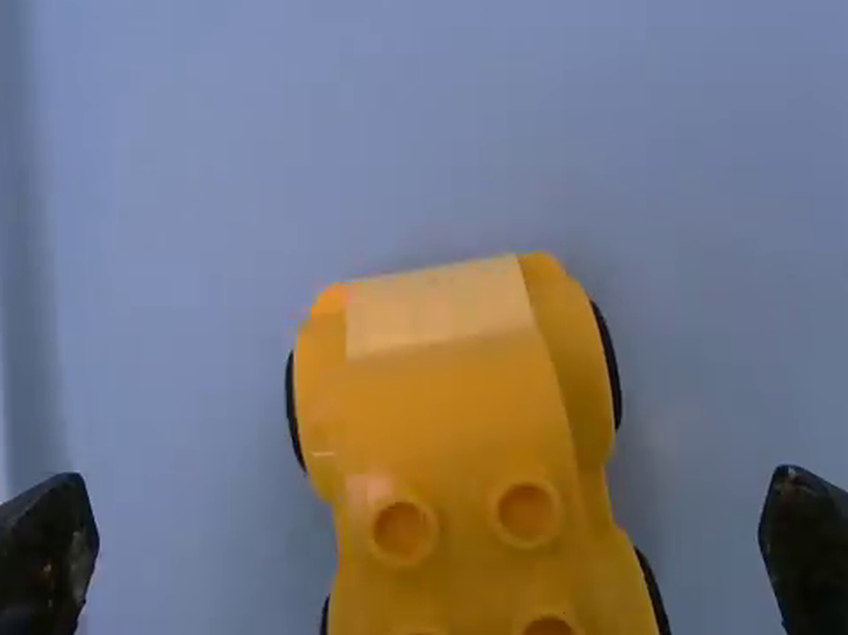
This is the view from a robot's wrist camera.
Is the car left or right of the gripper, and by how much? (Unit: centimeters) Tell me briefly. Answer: 0.4 cm right.
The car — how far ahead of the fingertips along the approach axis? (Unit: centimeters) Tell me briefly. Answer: Still 1.7 cm.
